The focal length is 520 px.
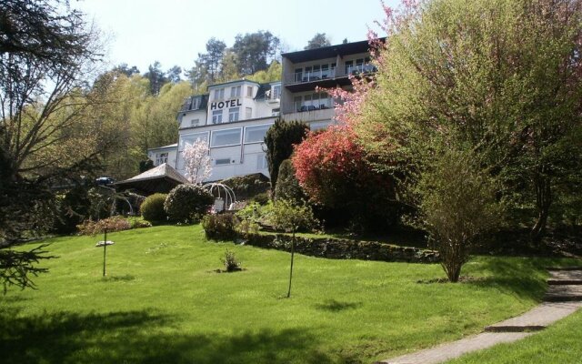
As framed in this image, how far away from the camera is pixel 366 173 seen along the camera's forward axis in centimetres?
1666

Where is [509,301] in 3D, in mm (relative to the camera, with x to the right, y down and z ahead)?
(3974, 2173, 9539)

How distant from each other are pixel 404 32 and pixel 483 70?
340 centimetres

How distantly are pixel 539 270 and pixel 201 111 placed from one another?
52.2 meters

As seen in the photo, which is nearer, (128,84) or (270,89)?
(128,84)

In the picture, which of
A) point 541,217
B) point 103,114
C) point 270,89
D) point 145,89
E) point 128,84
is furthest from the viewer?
point 145,89

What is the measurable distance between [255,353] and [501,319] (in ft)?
13.8

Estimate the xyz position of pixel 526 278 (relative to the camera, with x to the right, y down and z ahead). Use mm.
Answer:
(5174, 2112, 11555)

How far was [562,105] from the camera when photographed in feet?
46.5

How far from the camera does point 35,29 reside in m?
9.52

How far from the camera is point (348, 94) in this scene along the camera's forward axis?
22922 mm

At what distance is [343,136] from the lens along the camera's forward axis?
1770cm

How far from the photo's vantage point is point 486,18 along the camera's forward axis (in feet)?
50.8

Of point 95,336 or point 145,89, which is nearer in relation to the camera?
point 95,336

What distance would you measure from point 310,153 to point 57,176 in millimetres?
9635

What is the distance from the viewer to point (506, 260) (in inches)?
532

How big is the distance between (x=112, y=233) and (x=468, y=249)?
17.5 m

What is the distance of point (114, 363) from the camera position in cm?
657

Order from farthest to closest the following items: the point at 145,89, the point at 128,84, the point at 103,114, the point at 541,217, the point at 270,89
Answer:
the point at 145,89, the point at 270,89, the point at 128,84, the point at 103,114, the point at 541,217

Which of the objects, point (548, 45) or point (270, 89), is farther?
point (270, 89)

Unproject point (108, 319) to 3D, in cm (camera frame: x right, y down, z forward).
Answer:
(-306, 231, 880)

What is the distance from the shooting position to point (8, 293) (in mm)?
12219

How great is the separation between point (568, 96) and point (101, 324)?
13185 mm
